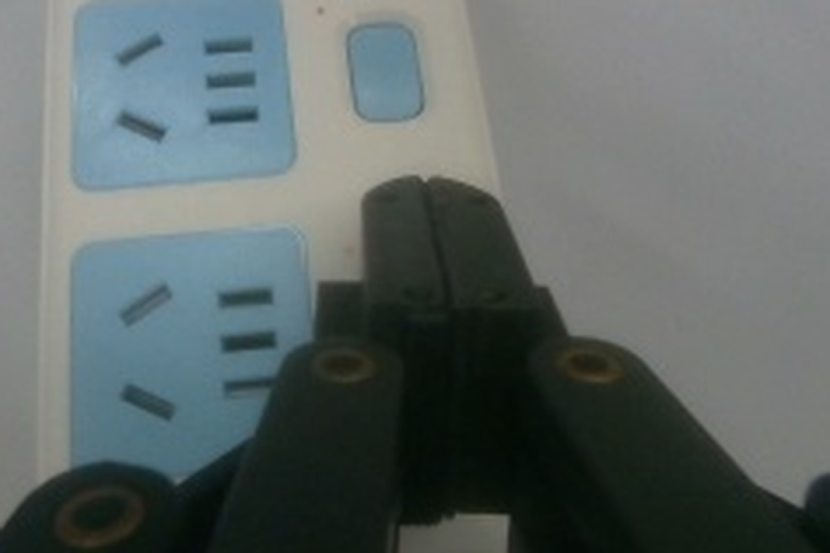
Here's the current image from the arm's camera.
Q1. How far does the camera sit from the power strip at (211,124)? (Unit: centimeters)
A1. 12.0

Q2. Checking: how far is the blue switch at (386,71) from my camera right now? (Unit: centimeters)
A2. 12.6

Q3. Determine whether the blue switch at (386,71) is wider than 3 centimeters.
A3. nope

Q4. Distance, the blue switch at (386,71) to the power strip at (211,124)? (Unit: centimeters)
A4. 3.0

